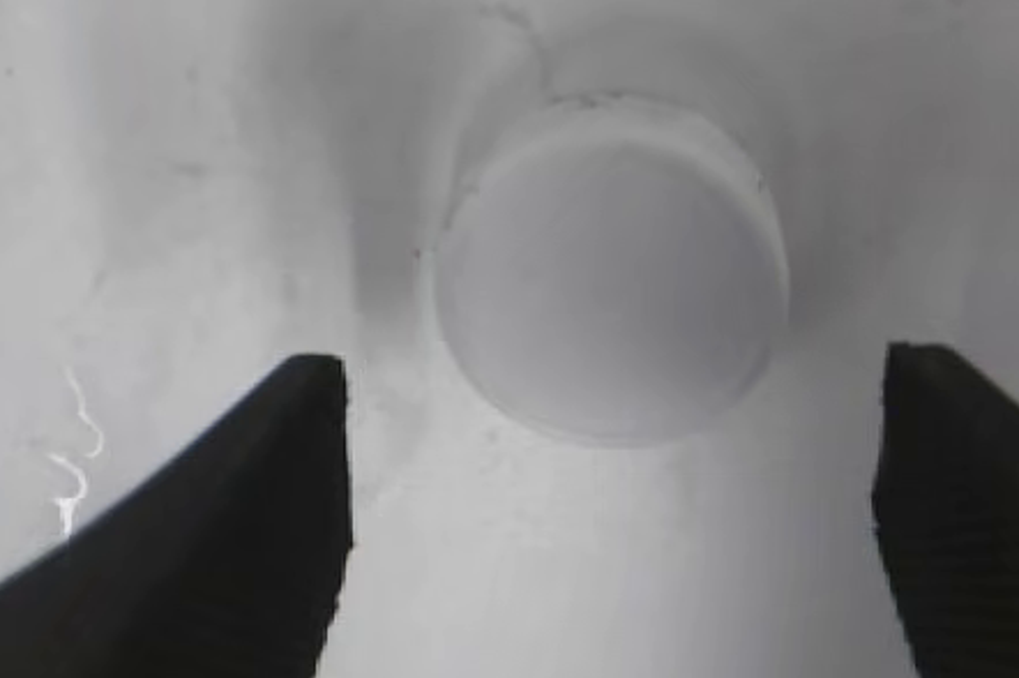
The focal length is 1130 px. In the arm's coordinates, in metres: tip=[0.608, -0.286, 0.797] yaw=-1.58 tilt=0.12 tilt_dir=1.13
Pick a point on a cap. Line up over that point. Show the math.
Cap: at (612, 282)
Going straight down, the gripper lands at: (619, 415)
Offset right in the picture ≈ -0.001 m
Offset up in the picture ≈ 0.015 m
Picture right, in the arm's axes = (cos(yaw), sin(yaw)) = (cos(-1.58), sin(-1.58)) = (-0.009, -1.000)
Picture up, in the arm's axes = (-sin(yaw), cos(yaw)) = (1.000, -0.009)
Move = offset right × picture right + offset up × picture up = -0.001 × (-0.009, -1.000) + 0.015 × (1.000, -0.009) = (0.015, 0.001) m
Target = tip + move = (0.608, -0.286) + (0.015, 0.001) = (0.623, -0.285) m
Distance to move = √(0.015² + 0.001²) = 0.015 m
Lined up already (within 0.02 m)? 0.015 < 0.02, so yes
